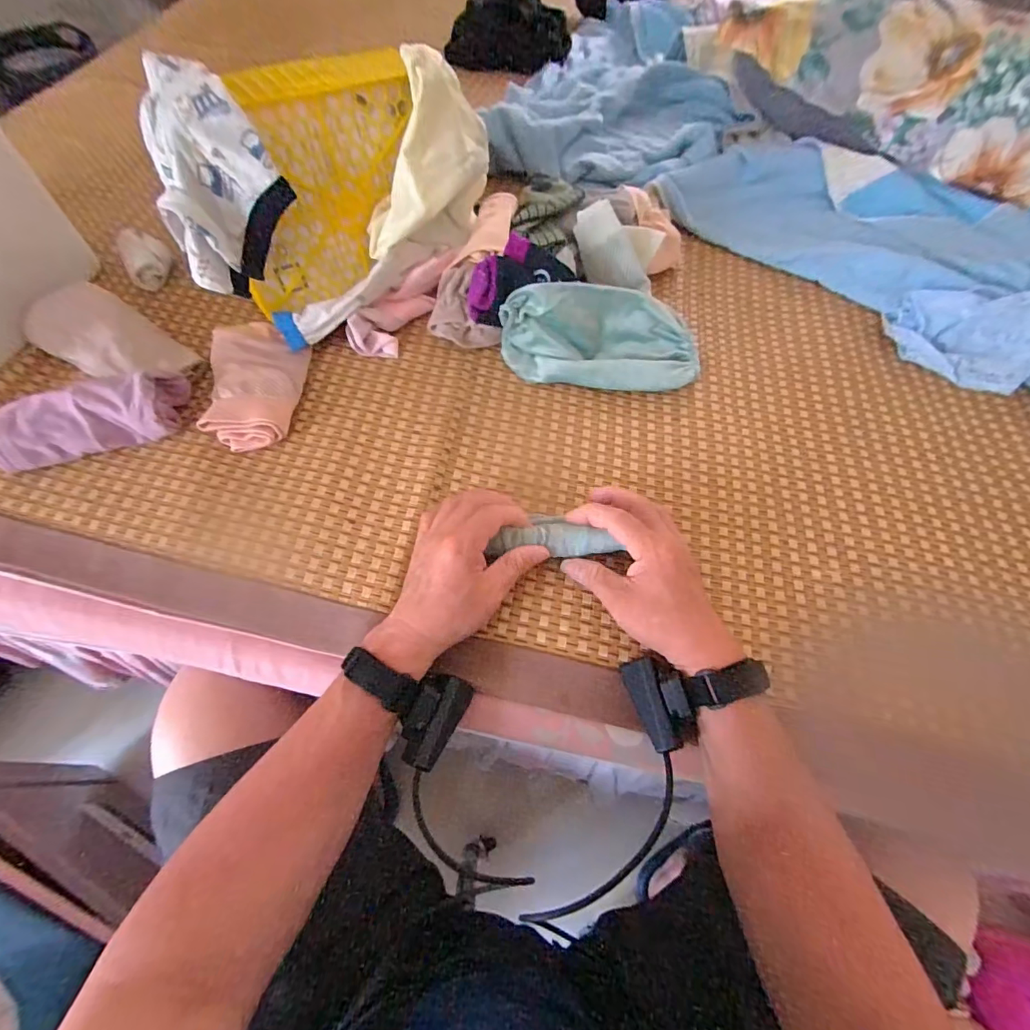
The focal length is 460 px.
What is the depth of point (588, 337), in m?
0.494
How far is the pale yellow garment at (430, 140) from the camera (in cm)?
49.9
